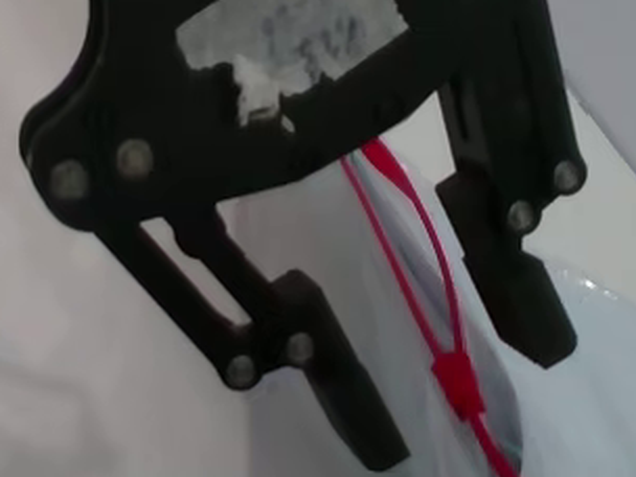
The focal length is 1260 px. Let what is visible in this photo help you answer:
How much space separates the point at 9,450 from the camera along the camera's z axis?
0.287m

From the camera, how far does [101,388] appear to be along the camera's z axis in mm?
307

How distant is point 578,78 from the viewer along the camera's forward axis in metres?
0.499

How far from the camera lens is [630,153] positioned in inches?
19.15

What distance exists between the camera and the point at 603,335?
1.335 feet

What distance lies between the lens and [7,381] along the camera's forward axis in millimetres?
297
